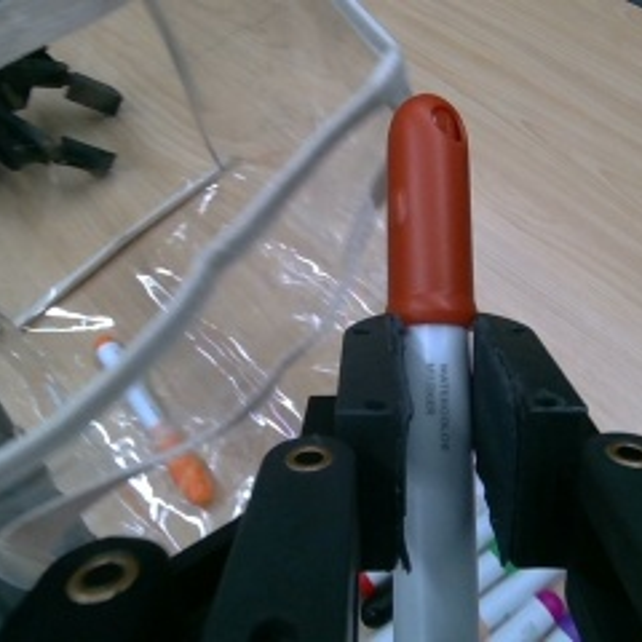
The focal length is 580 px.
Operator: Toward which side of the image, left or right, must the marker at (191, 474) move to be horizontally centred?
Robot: Right
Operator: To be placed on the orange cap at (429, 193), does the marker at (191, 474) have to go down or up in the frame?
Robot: Up
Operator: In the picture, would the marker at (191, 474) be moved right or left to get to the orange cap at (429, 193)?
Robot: Right
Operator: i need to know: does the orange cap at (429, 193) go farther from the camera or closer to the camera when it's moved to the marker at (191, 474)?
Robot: Farther
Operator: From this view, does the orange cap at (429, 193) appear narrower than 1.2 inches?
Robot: Yes
